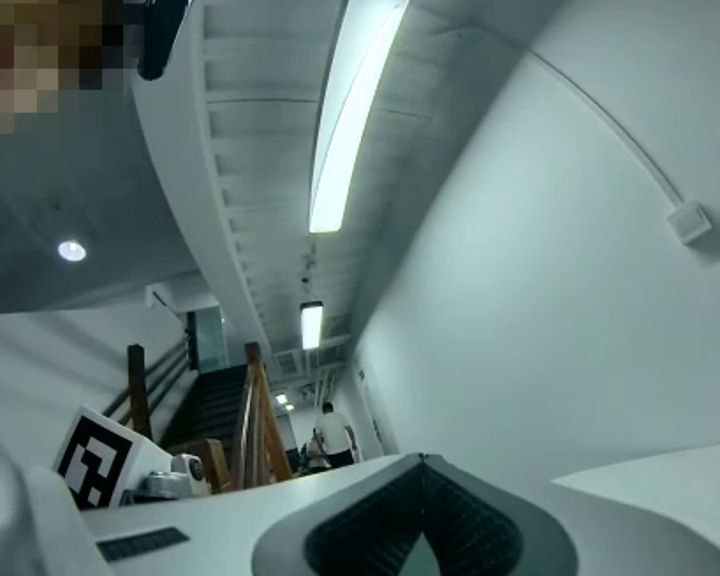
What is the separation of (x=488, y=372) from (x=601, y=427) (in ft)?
2.00

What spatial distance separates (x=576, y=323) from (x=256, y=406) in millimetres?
2371

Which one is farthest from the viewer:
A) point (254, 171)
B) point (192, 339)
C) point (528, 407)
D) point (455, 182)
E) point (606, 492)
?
point (192, 339)

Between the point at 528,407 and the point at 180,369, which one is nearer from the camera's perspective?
the point at 528,407

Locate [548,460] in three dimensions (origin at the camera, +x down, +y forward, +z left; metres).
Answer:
(0.738, 0.802, -0.782)

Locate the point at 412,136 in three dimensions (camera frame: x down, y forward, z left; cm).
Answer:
(-96.2, 157.7, -29.3)

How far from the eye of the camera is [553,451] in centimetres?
77.8

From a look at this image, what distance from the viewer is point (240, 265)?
2.17m

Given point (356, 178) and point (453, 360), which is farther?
point (356, 178)

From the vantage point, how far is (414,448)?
7.305 ft

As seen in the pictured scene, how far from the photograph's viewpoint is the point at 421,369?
1.87m

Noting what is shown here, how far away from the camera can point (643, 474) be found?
348 mm

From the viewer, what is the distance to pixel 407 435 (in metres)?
2.36

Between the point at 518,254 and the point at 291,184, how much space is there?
1.41 meters

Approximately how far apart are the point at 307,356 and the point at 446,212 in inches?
129.81

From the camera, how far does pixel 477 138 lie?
108.9 cm

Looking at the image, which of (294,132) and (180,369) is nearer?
(294,132)

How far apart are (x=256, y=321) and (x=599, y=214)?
9.286 ft

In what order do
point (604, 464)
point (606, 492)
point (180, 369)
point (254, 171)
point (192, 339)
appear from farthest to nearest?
point (192, 339) → point (180, 369) → point (254, 171) → point (604, 464) → point (606, 492)

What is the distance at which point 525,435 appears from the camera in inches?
36.69

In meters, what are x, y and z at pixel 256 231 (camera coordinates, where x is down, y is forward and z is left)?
(-0.415, 1.974, 0.761)

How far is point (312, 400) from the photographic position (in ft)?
16.51

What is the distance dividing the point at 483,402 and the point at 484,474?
0.52 metres
